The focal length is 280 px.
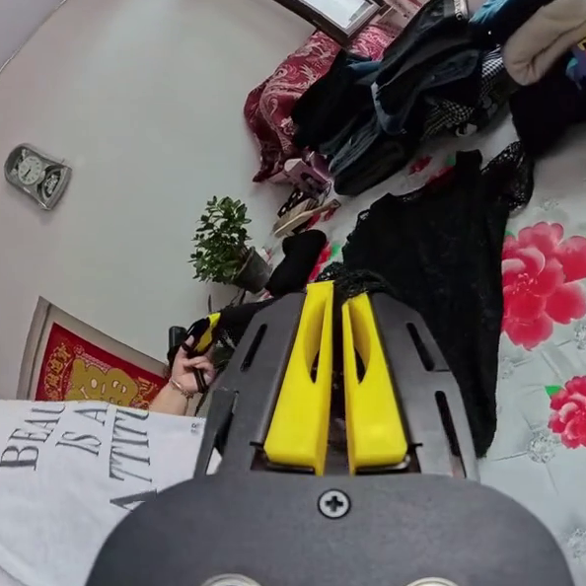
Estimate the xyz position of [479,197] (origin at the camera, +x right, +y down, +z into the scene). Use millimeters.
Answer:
(342, -177, 420)

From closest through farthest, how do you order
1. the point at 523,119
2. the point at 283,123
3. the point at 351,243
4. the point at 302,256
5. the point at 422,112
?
the point at 523,119 < the point at 422,112 < the point at 351,243 < the point at 302,256 < the point at 283,123

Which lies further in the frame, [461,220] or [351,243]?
[351,243]

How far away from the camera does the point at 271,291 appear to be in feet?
3.33

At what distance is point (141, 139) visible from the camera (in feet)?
4.39

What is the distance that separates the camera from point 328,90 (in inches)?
28.46

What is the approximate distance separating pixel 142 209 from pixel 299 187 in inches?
35.47

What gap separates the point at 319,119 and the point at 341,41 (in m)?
0.96

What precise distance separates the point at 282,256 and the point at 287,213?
0.849 feet

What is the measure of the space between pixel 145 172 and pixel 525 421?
5.930ft

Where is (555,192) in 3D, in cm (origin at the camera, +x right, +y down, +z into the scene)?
(40.8, -15.8, 29.1)

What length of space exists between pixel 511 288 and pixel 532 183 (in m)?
0.21

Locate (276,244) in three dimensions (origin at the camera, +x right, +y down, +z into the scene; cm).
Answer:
(-9.0, -26.5, 149.5)

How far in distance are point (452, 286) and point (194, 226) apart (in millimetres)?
1434

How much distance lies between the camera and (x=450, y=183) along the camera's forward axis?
507 millimetres

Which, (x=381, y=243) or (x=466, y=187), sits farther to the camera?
(x=381, y=243)

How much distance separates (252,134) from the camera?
1534 mm

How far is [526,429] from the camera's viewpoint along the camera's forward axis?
21.2 cm

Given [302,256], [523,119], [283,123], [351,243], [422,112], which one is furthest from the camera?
[283,123]

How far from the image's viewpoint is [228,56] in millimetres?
1396

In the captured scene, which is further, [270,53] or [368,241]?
[270,53]

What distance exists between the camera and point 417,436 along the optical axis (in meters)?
0.06

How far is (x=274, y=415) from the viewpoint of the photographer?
0.225ft
